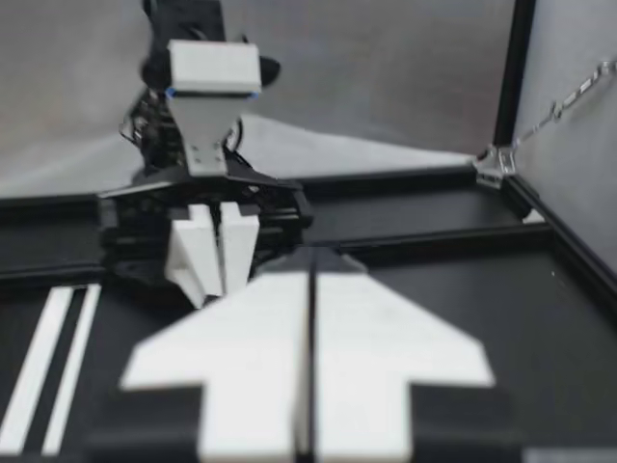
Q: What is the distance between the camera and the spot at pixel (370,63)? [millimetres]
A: around 974 millimetres
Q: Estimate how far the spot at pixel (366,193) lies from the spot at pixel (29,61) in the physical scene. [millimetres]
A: around 502 millimetres
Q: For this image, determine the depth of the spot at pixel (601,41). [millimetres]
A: around 668 millimetres
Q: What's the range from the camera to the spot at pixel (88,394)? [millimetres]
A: around 506 millimetres
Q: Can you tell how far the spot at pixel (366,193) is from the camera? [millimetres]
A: around 843 millimetres
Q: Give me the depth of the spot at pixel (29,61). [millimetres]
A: around 851 millimetres
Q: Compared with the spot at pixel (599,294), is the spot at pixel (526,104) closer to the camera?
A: no
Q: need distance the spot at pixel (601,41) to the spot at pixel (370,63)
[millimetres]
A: around 382 millimetres
